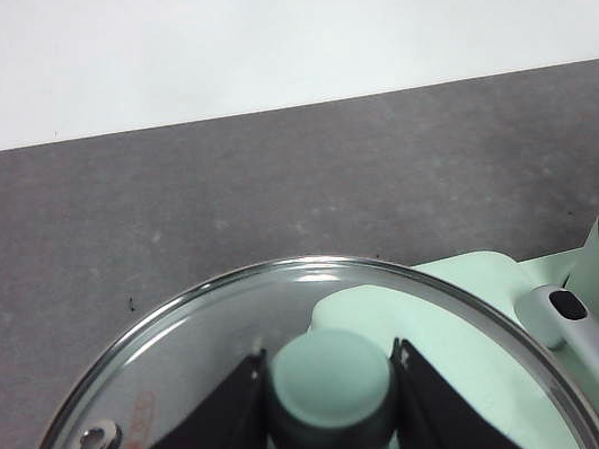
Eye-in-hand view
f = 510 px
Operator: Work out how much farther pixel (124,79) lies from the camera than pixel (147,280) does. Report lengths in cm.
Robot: 13.7
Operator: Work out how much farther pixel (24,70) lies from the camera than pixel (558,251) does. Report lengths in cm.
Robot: 9.2
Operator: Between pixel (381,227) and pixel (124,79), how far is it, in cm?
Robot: 35.3
